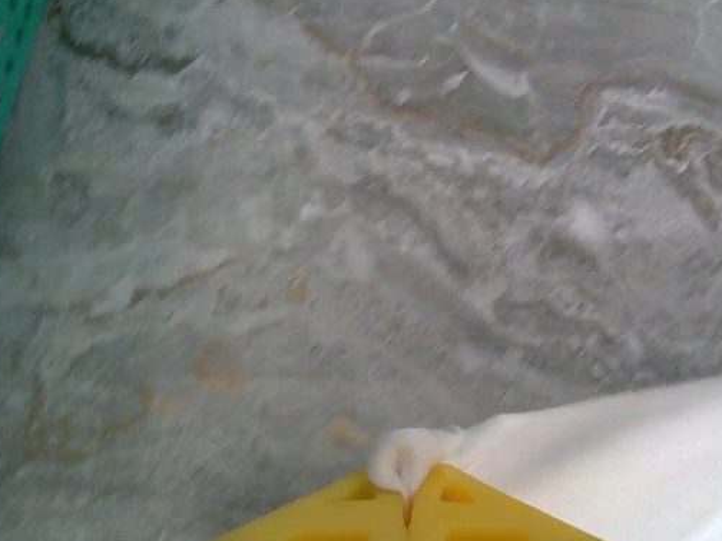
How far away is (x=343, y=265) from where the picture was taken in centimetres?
18.3

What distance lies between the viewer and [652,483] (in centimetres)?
16.2

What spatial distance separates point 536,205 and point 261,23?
12.2cm

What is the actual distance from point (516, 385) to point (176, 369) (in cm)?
10.5

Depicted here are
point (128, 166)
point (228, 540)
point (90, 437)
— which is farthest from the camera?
point (128, 166)

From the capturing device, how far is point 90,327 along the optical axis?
0.164 m

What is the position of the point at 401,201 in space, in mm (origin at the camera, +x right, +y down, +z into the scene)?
(14, -24, 196)

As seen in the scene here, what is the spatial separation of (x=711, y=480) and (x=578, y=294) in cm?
7.2

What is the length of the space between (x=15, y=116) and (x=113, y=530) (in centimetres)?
12.9

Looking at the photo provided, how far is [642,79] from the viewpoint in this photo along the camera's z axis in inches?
9.39

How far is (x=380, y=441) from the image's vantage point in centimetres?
16.5

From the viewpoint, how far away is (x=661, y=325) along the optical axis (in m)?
0.196

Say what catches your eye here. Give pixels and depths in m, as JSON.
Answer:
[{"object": "tabletop", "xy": [364, 203], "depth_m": 0.193}]

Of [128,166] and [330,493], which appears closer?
[330,493]

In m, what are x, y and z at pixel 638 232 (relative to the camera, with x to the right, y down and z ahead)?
(0.106, -0.015, 0.209)

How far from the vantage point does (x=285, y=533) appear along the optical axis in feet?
0.226

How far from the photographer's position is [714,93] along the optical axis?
24.4 cm
